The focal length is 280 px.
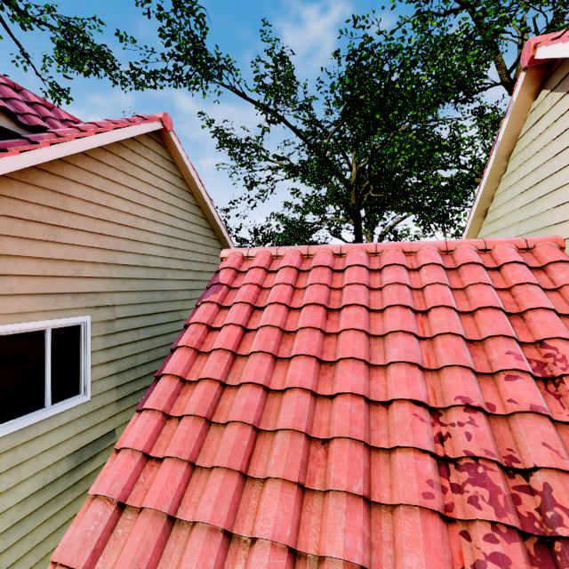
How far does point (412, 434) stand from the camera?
256cm

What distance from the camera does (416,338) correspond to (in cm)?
335

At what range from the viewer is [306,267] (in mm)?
4750

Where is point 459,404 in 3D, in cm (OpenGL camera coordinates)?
(164, -113, -267)

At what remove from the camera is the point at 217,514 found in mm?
2410

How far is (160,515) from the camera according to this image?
2.51 m

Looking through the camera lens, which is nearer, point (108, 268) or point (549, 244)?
point (549, 244)

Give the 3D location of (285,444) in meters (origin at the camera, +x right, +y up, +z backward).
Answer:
(0.01, -1.53, -2.71)

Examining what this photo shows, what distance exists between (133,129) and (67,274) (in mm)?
2911

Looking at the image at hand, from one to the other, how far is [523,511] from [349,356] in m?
1.76

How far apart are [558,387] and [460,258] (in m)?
1.96

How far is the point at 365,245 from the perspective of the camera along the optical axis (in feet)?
15.5

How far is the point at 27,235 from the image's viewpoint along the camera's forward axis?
3848 millimetres

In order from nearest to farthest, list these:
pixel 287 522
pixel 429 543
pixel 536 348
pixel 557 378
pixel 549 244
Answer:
pixel 429 543, pixel 287 522, pixel 557 378, pixel 536 348, pixel 549 244

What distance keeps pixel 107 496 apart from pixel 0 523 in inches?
92.5

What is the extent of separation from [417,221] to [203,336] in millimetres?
18111

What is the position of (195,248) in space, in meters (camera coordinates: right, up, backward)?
(-2.38, 0.96, -7.59)

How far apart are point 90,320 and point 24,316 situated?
3.12ft

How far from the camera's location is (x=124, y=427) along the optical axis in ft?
17.7

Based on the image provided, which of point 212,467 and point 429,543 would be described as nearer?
point 429,543

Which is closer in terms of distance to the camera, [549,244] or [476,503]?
[476,503]

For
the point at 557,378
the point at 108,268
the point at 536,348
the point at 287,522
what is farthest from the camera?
the point at 108,268

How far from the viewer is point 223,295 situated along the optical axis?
455 centimetres
